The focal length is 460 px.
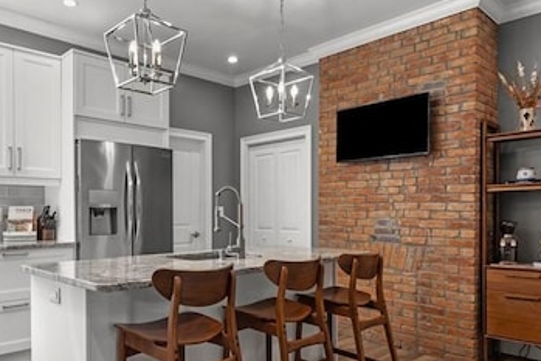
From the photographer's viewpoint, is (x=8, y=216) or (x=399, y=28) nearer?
(x=8, y=216)

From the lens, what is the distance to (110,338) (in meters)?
1.91

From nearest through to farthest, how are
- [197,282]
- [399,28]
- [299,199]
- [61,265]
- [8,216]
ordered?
[197,282] < [61,265] < [8,216] < [399,28] < [299,199]

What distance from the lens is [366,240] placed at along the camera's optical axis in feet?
14.3

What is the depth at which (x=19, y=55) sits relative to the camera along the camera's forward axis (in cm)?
353

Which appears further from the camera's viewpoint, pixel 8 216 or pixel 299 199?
pixel 299 199

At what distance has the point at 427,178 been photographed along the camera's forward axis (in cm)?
404

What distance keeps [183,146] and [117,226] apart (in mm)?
1734

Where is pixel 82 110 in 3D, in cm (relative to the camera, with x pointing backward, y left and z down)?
(-377, 160, -59)

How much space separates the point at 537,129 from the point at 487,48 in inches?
30.6

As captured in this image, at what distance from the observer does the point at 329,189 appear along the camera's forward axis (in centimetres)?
472

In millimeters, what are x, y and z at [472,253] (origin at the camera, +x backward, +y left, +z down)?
(-3737, -1534, 578)

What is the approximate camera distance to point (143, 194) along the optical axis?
408 centimetres

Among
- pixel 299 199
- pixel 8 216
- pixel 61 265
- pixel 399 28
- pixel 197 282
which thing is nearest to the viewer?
pixel 197 282

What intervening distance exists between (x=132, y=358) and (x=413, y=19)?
3.57 metres

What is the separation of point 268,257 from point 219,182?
3114mm

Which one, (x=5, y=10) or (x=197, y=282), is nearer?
(x=197, y=282)

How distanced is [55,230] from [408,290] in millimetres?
3085

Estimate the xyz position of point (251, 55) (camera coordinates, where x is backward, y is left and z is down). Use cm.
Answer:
(-508, 23, -134)

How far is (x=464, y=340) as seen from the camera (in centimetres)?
371

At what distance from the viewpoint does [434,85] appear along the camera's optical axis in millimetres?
4061

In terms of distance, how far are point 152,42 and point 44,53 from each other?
2.06 metres

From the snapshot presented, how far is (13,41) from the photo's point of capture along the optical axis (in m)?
3.81
